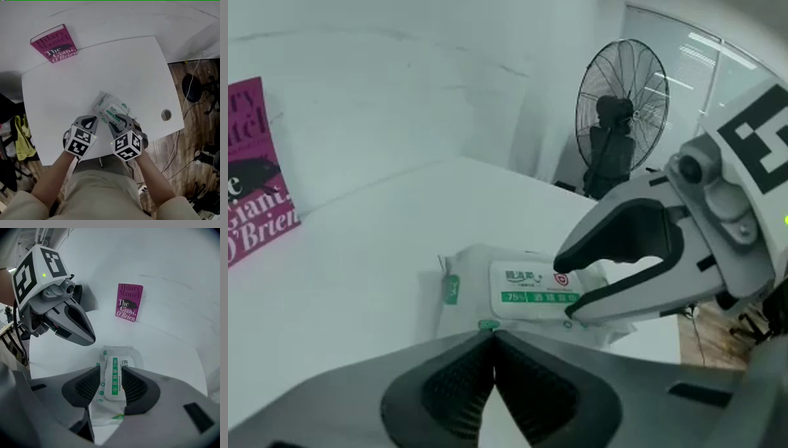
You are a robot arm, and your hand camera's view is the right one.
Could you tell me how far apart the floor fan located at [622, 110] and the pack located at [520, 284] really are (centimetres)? They're about 122.4 cm apart.
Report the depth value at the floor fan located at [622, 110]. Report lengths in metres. 0.951 m or so.
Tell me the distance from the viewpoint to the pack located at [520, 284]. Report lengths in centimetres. 18.1 cm.
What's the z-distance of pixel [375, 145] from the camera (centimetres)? Approximately 34.0 cm.
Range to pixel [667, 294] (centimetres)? Around 9.2 cm.
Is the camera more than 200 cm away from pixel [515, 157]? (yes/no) no
